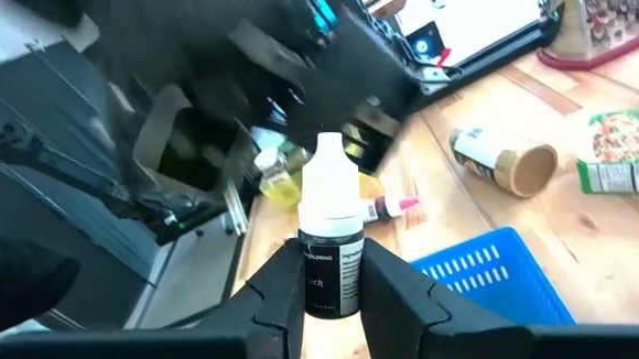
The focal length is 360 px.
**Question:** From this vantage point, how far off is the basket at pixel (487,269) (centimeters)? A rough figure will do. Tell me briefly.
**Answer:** 32 cm or so.

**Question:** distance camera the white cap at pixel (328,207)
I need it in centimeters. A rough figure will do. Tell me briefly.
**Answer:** 9 cm or so.

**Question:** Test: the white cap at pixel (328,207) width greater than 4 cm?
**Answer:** No

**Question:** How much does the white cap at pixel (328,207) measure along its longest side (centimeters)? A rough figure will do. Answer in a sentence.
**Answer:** I'd say 3 cm.

